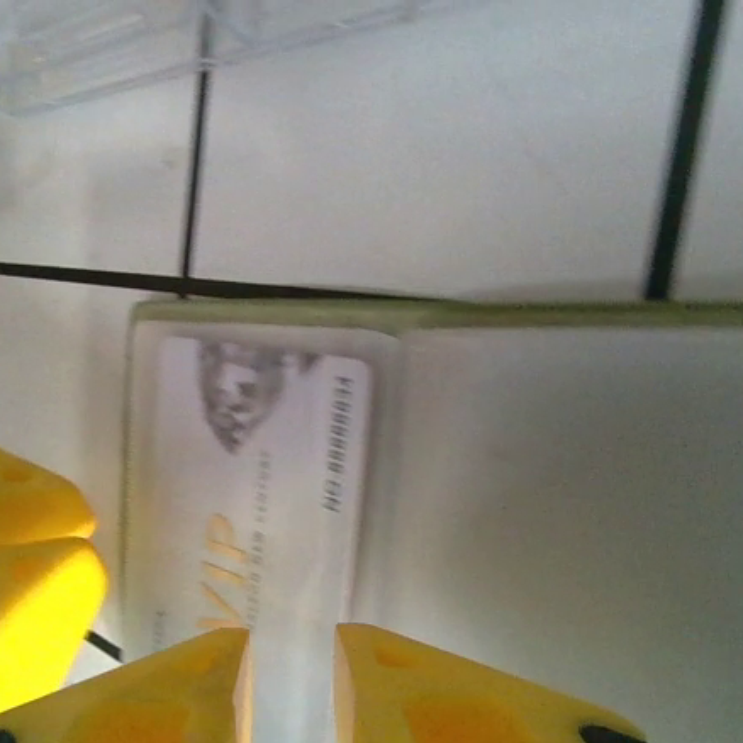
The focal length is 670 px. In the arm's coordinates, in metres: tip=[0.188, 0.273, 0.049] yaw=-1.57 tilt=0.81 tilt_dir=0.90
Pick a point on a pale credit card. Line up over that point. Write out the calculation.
Pale credit card: pixel (260, 433)
Where the gripper would land: (402, 610)
Offset right in the image ≈ -0.030 m
Offset up in the image ≈ 0.031 m
Image right, in the arm's axes = (cos(yaw), sin(yaw)) = (cos(-1.57), sin(-1.57)) = (0.001, -1.000)
Image up, in the arm's axes = (-sin(yaw), cos(yaw)) = (1.000, 0.001)
Move = offset right × image right + offset up × image up = -0.030 × (0.001, -1.000) + 0.031 × (1.000, 0.001) = (0.031, 0.030) m
Target = tip + move = (0.188, 0.273) + (0.031, 0.030) = (0.219, 0.303) m
Length of the move = √(0.031² + 0.030²) = 0.043 m
Lined up before moving (within 0.02 m)? 0.043 ≥ 0.02, so no
